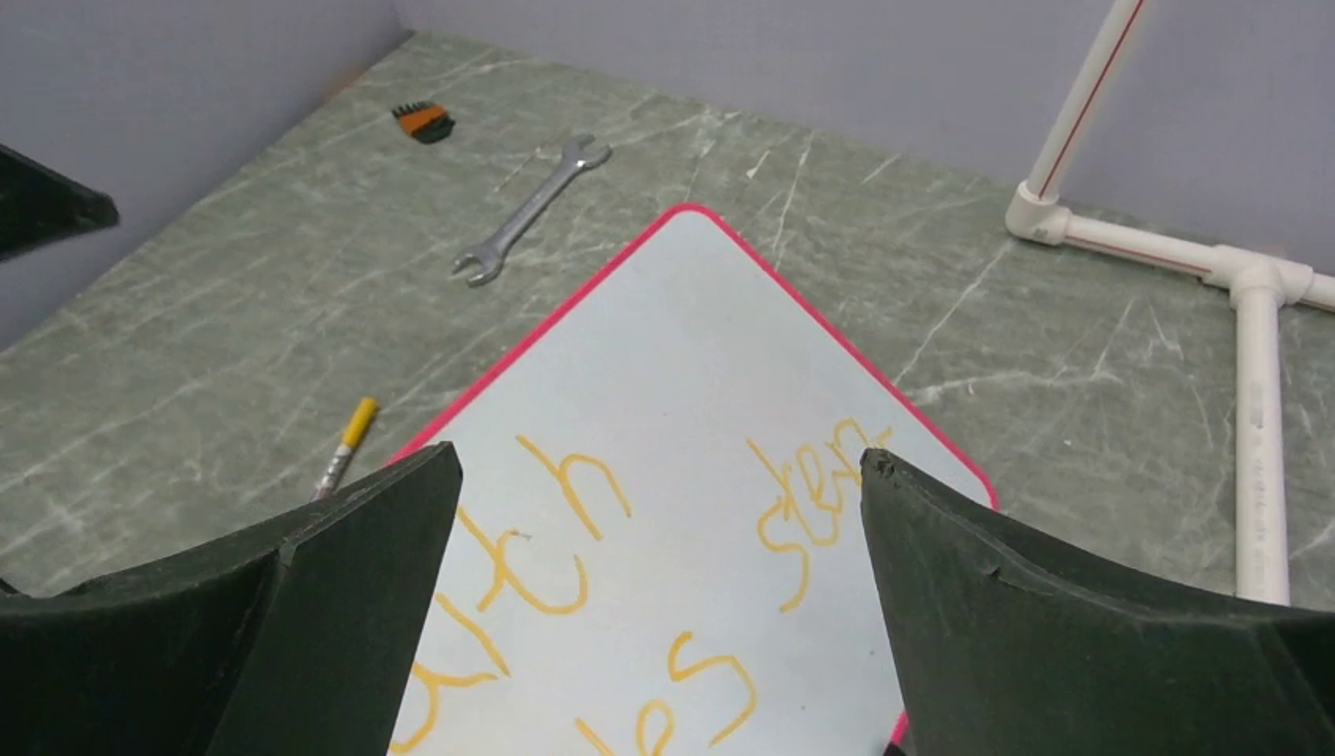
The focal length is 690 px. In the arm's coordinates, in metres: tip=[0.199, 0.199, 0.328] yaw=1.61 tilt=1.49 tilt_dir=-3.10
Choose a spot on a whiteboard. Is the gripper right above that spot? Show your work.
Whiteboard: at (655, 622)
Going straight down, the gripper lands at: (701, 686)
Gap right in the image ≈ -0.022 m
Gap up in the image ≈ 0.027 m
Image right, in the arm's axes = (cos(yaw), sin(yaw)) = (cos(1.61), sin(1.61)) = (-0.039, 0.999)
Image up, in the arm's axes = (-sin(yaw), cos(yaw)) = (-0.999, -0.039)
Move = gap right · image right + gap up · image up = -0.022 · (-0.039, 0.999) + 0.027 · (-0.999, -0.039) = (-0.026, -0.023) m
Target = tip + move = (0.199, 0.199) + (-0.026, -0.023) = (0.173, 0.176) m
Length of the move = √((-0.026)² + (-0.023)²) = 0.035 m
Lined up (within 0.02 m)? 0.035 ≥ 0.02, so no
